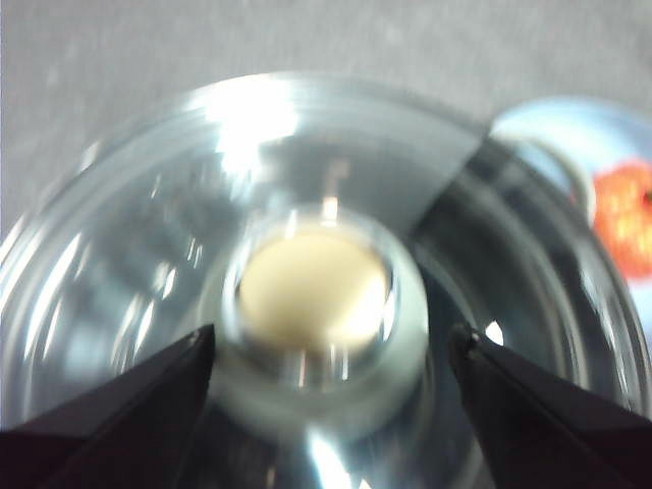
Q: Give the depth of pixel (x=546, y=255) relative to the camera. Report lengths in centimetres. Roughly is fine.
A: approx. 18 centimetres
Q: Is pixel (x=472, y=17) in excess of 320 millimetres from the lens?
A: yes
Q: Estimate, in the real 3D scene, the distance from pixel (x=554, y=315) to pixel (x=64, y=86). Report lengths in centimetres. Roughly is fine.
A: approx. 39 centimetres
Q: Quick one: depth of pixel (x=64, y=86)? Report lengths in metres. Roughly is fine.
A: approx. 0.37 metres
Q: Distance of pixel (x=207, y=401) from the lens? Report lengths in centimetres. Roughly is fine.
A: approx. 14 centimetres
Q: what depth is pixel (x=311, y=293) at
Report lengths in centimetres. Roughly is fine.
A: approx. 12 centimetres
